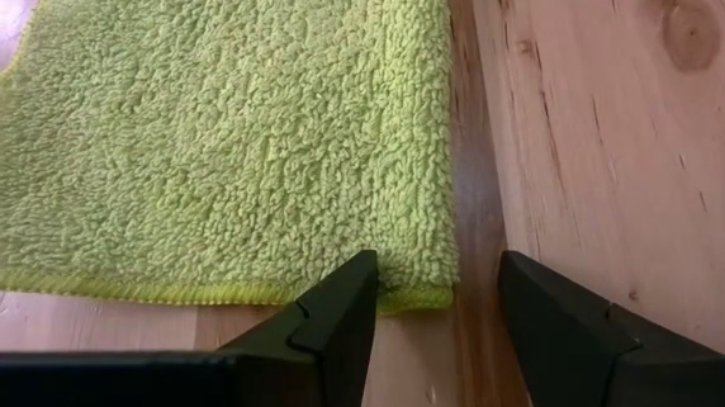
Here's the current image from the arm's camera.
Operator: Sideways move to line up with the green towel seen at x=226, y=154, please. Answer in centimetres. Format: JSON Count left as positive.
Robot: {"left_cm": 6.5}
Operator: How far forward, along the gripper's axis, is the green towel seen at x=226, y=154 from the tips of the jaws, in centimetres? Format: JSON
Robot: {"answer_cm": 2.4}
